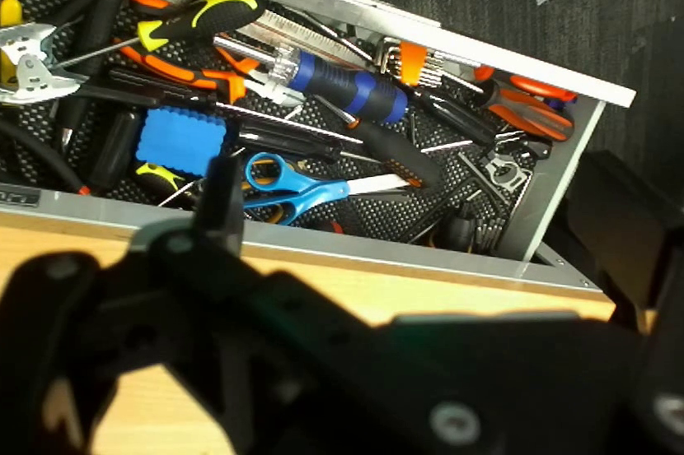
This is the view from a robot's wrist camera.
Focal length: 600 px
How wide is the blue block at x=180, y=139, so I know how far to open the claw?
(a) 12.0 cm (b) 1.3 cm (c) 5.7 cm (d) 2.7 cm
(c)
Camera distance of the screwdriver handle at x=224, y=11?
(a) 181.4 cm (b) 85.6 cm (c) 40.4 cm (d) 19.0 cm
(c)
